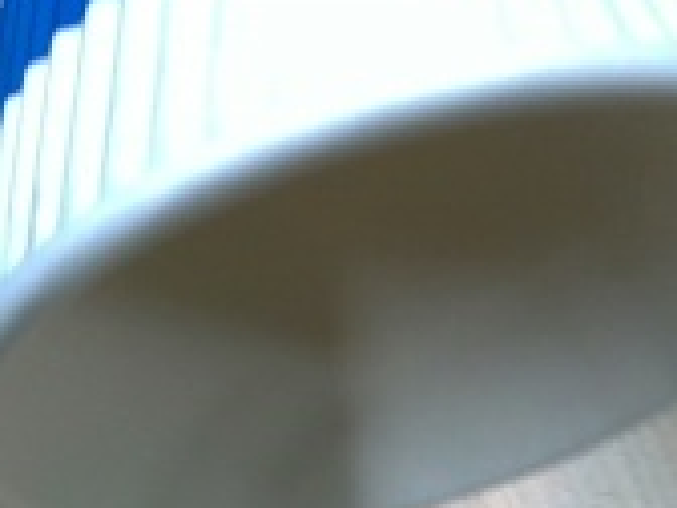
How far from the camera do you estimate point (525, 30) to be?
56mm

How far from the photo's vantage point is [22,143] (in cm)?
6.7

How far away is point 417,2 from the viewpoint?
5.7 cm

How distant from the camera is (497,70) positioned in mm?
54

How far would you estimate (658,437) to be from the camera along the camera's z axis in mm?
225

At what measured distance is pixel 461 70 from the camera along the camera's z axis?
0.176 ft
